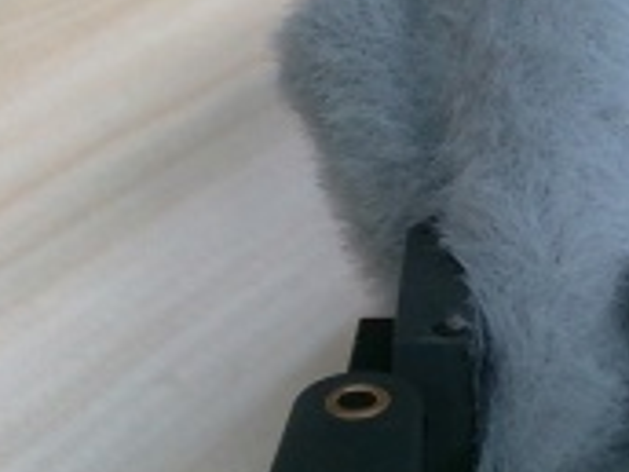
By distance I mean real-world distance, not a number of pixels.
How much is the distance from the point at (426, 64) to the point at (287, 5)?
5 in

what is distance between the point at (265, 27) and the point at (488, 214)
6 in

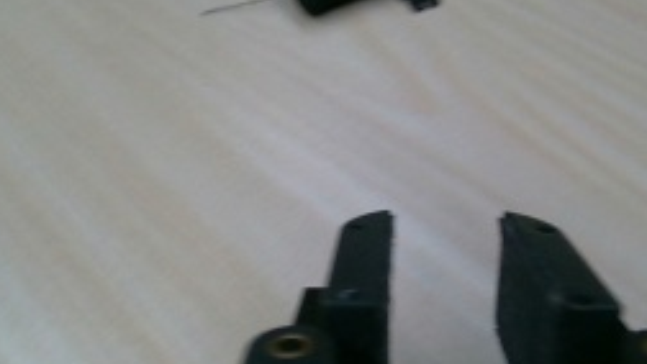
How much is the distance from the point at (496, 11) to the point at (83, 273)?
6 in

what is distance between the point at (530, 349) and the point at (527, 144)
4 in

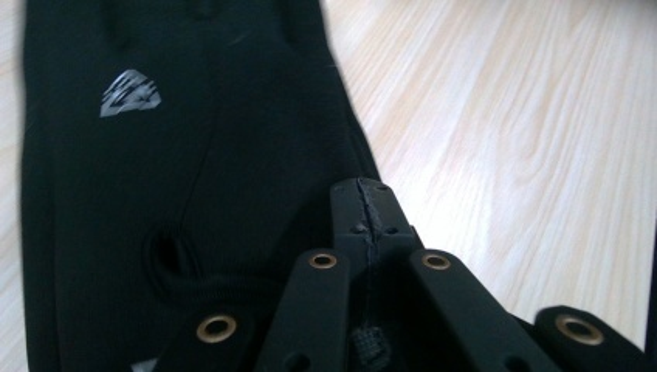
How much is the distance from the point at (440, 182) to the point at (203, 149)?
4 in

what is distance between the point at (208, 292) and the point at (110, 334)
1 in

